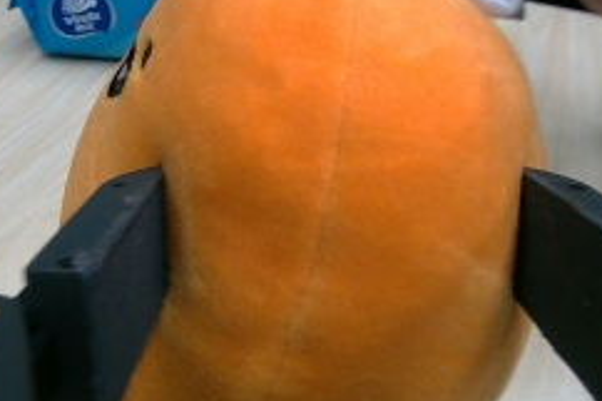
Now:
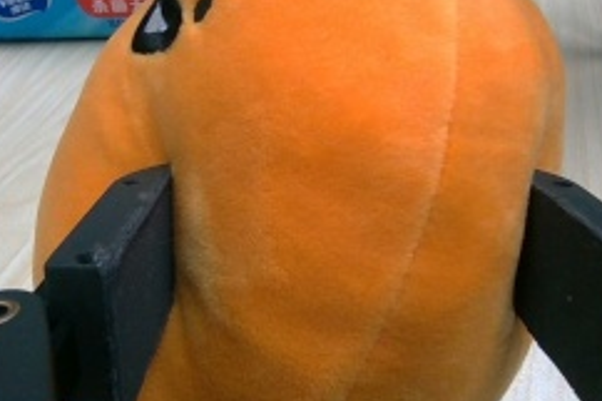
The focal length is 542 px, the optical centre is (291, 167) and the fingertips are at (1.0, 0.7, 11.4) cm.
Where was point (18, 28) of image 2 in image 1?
[79, 46]
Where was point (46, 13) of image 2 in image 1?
[107, 34]
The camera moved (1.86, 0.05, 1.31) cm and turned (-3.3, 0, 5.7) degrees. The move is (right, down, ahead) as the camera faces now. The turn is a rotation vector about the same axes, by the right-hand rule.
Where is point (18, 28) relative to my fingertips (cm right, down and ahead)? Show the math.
In image 1: (79, 46)
Lens distortion: small
Corrected for the turn = (79, 46) rotated by (3.3, 0, -5.7) degrees = (63, 35)
Parallax in x = 63 - 18 = 45 px
Pixels from centre = 63 - 291 = -228 px
Depth = (focal length · move right - pixels from centre · move ahead) / parallax = (542 · 1.86 - (-228) · 1.31) / 45 = (1008.12 - (-298.68)) / 45 = 1306.8 / 45 = 29.0 cm
Right of the camera = (x - centre x) · depth / focal length = (18 - 291) · 29.0 / 542 = -14.6 cm
Down from the camera = (y - centre y) · depth / focal length = (28 - 167) · 29.0 / 542 = -7.4 cm
Offset = (right, down, depth) - fingertips = (-14.6, -7.4, 29.0) - (1.0, 0.7, 11.4) = (-15.6, -8.1, 17.6) cm
Between the fingers? no
